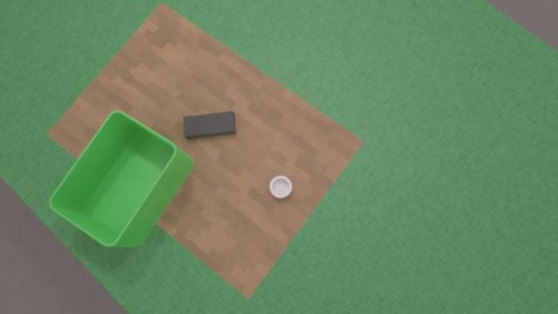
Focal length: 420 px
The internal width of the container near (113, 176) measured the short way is 0.140 m.
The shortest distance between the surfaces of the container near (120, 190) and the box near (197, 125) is 0.027 m.
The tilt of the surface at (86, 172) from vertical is 0 degrees.
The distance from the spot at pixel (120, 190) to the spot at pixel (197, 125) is 0.202 m.
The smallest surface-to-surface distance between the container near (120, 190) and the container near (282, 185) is 0.162 m.
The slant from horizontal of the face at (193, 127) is 0 degrees.
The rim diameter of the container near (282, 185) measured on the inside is 0.034 m.
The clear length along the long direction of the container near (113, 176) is 0.200 m.
